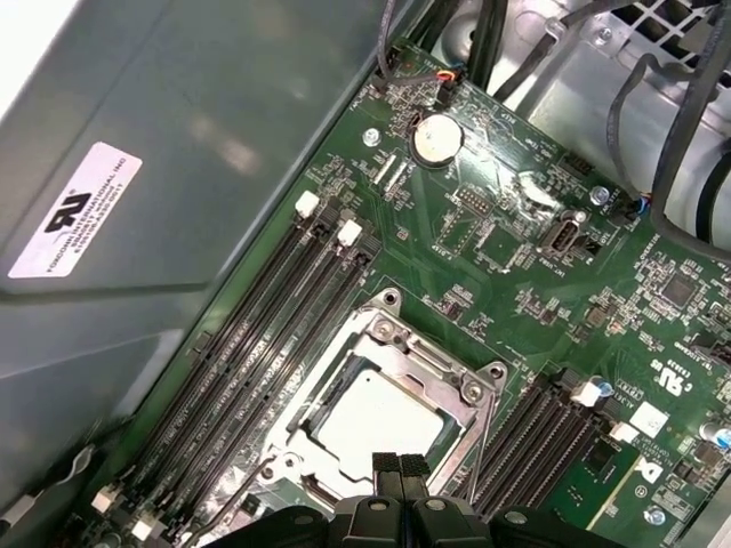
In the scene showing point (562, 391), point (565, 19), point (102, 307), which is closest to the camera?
point (102, 307)

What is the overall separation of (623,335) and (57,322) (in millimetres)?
205

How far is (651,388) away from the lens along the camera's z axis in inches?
7.65

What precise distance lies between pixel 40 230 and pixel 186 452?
0.479ft

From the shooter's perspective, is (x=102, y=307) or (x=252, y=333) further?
(x=252, y=333)

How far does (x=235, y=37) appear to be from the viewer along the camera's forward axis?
0.319 ft

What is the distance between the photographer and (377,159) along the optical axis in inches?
7.68

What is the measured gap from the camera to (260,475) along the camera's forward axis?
0.648ft

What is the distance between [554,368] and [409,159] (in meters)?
0.110

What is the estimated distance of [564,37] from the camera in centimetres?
20.6

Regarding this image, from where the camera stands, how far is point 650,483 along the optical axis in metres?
0.195

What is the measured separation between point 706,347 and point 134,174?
22.2cm

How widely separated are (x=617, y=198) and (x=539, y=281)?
0.049 m

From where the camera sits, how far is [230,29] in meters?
0.094

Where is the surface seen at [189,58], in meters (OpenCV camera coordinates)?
(-0.034, -0.044, 0.088)

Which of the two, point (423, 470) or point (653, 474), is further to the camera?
point (653, 474)

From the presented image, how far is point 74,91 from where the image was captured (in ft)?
0.226

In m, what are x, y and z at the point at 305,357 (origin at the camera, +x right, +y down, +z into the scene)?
(-0.025, 0.033, 0.196)

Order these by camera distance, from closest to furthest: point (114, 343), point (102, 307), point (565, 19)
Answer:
1. point (102, 307)
2. point (114, 343)
3. point (565, 19)

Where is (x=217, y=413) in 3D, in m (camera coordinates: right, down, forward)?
(-0.064, 0.058, 0.197)

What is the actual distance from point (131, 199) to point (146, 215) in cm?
1.0

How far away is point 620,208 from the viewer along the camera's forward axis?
0.192 m
